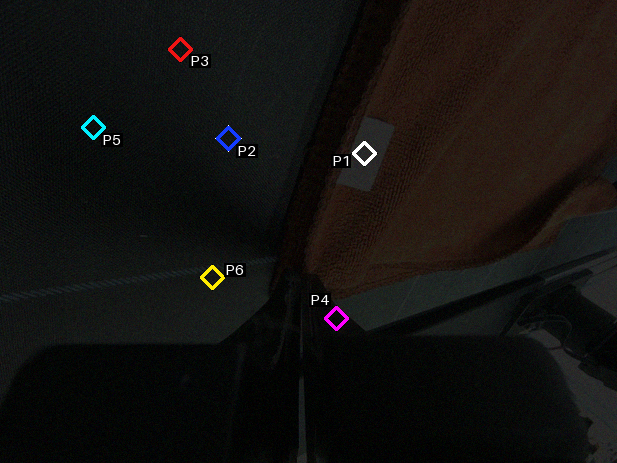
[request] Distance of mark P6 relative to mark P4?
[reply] Approx. 6.1 centimeters.
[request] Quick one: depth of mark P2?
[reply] Approx. 11.0 centimeters.
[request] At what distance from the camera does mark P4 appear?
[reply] Approx. 9.5 centimeters.
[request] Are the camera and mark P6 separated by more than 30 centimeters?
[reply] No.
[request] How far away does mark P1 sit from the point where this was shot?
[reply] Approx. 13.5 centimeters.
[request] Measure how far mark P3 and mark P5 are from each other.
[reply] Approx. 2.8 centimeters.
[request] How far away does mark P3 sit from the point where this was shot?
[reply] Approx. 8.9 centimeters.
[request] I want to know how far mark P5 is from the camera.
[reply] Approx. 8.8 centimeters.
